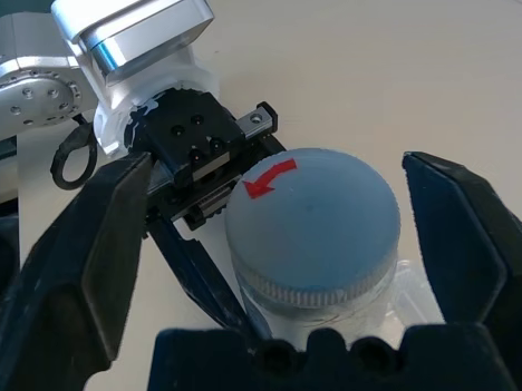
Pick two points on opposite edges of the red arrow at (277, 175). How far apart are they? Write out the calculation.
Actual span ≈ 1.9 cm
Edge pixels: (246, 191), (296, 166)
Span in pixels = √((296 - 246)² + (191 - 166)²) = 56 px
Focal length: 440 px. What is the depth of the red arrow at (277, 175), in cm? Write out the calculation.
Distance = focal length × actual span / span in pixels = 440 × 1.9 / 56 = 14.9 cm
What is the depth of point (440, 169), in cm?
10.5
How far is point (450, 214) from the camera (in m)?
0.098
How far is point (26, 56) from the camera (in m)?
0.235
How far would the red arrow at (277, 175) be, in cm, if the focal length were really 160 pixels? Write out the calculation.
Distance = focal length × actual span / span in pixels = 160 × 1.9 / 56 = 5.4 cm
